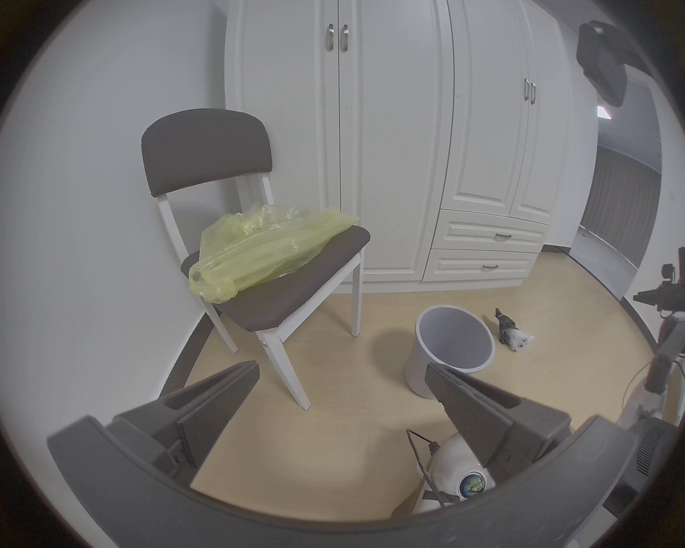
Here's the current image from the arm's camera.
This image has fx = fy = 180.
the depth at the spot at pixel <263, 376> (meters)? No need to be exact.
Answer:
Roughly 0.57 m.
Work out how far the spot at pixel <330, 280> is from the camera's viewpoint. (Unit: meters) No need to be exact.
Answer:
It's roughly 0.39 m from the lens.
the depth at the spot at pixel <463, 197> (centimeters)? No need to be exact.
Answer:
Roughly 63 cm.
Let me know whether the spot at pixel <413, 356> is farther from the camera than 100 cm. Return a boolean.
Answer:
false
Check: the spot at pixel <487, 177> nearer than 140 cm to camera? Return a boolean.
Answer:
true
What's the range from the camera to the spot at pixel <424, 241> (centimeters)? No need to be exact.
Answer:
I'd estimate 76 cm.
